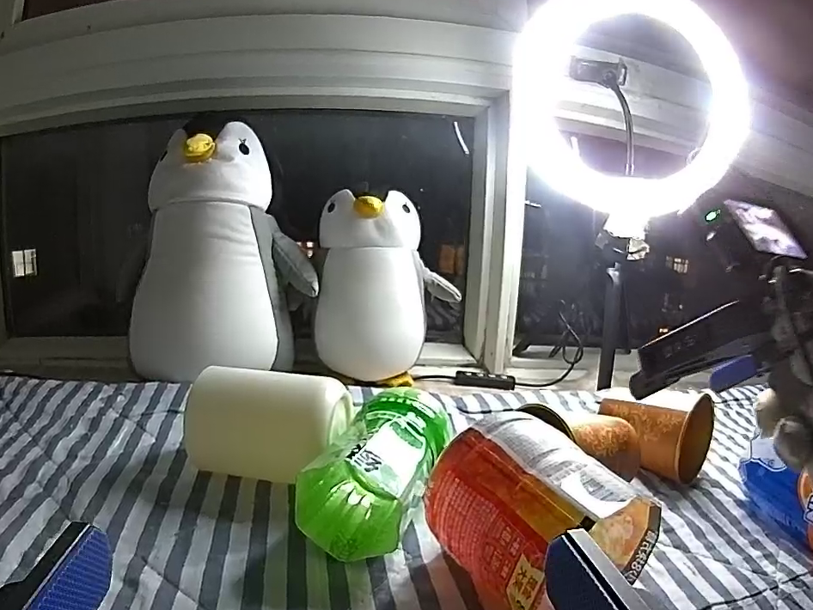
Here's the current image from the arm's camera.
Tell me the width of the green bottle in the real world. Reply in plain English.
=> From the image, the width of the green bottle is estimated at 5.4 centimeters.
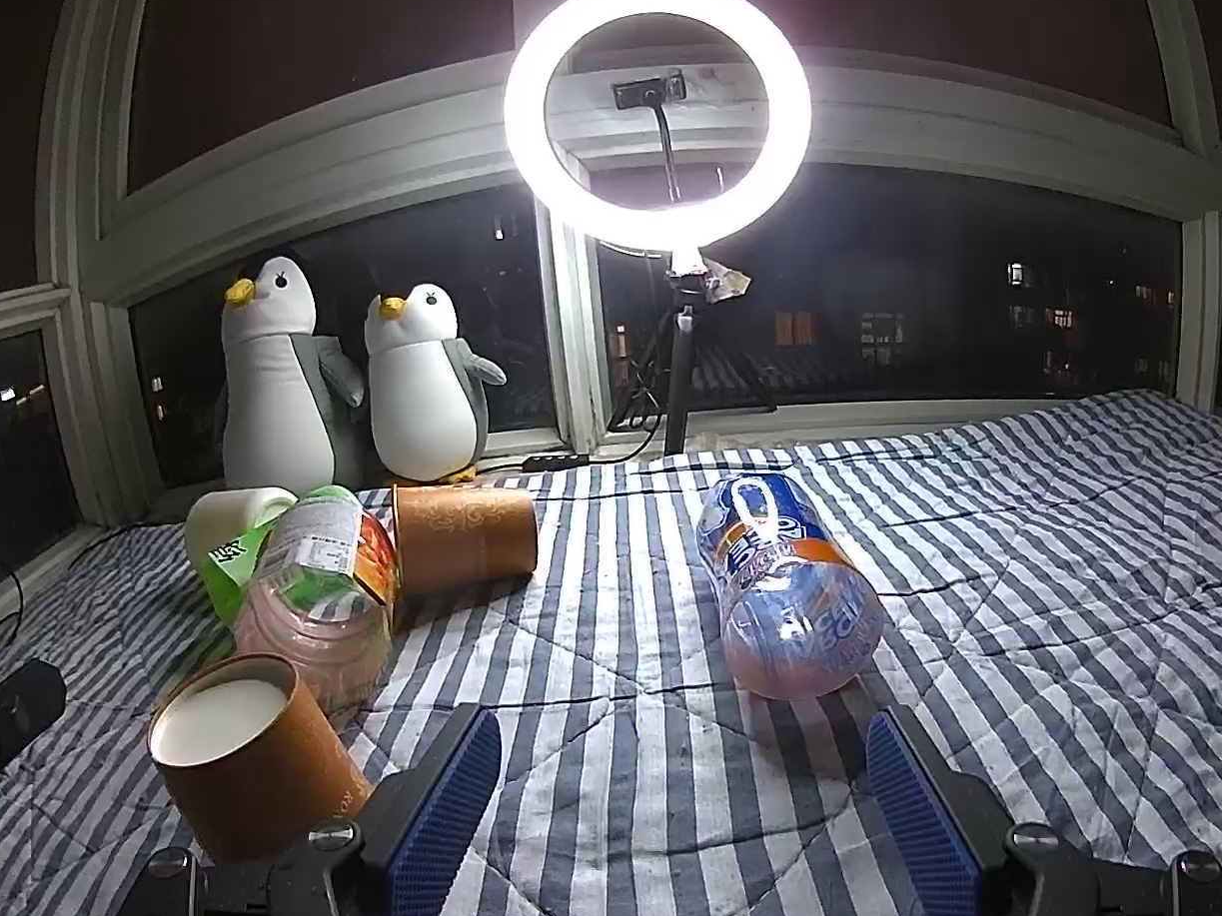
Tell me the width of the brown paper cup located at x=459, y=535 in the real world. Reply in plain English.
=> From the image, the width of the brown paper cup located at x=459, y=535 is estimated at 5.8 centimeters.
